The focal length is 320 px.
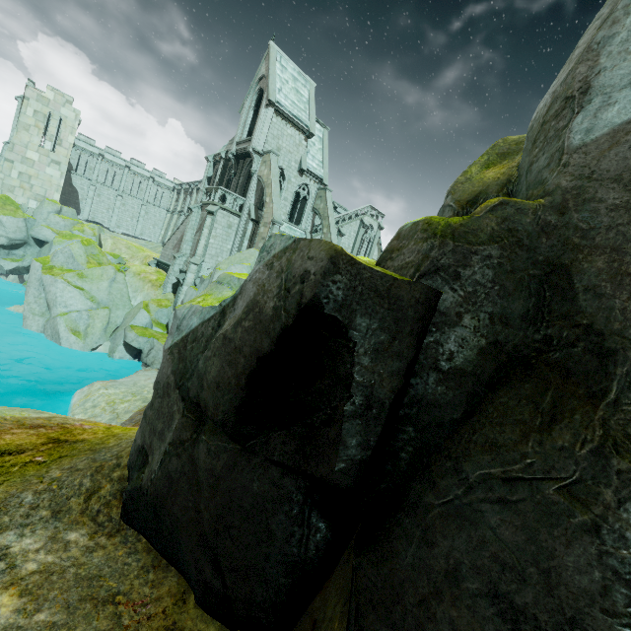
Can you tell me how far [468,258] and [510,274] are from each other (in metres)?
0.40

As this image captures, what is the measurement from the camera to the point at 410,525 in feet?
9.82

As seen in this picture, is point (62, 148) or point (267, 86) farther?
point (62, 148)

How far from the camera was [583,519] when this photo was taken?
214 centimetres

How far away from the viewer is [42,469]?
214 inches

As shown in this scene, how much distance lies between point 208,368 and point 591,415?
3.70 meters

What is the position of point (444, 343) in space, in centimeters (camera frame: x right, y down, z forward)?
(124, 27, 304)

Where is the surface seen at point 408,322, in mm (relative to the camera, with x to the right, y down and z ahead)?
(872, 69, 2953)

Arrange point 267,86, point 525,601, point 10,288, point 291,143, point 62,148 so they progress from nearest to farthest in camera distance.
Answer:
point 525,601
point 267,86
point 291,143
point 10,288
point 62,148

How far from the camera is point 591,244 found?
2.64 m

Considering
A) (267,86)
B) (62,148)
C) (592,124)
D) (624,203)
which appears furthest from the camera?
(62,148)

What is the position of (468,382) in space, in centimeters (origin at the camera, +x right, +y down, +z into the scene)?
(147, 64, 302)

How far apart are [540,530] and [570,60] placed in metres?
4.63

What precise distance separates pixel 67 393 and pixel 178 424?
18557 mm

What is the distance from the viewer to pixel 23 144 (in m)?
34.3

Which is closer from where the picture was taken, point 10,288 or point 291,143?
point 291,143

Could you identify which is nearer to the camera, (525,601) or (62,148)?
(525,601)

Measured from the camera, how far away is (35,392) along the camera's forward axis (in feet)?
59.3

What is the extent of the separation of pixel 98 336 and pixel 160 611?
78.3 feet

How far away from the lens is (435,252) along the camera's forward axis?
119 inches

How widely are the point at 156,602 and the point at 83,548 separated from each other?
1.35 meters

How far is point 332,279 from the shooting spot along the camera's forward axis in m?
2.85

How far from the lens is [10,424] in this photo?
267 inches
